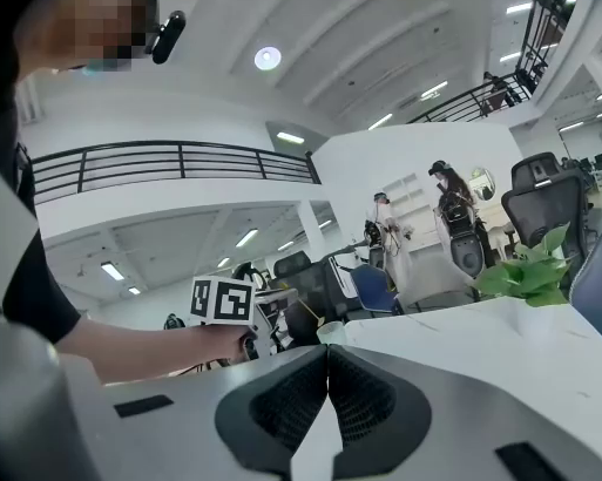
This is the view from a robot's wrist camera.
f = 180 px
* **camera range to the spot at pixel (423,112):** 4.81 m.
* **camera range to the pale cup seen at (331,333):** 0.41 m.
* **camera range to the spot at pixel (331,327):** 0.44 m.
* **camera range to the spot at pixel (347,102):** 5.08 m.
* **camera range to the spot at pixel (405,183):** 2.74 m.
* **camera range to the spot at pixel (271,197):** 3.09 m.
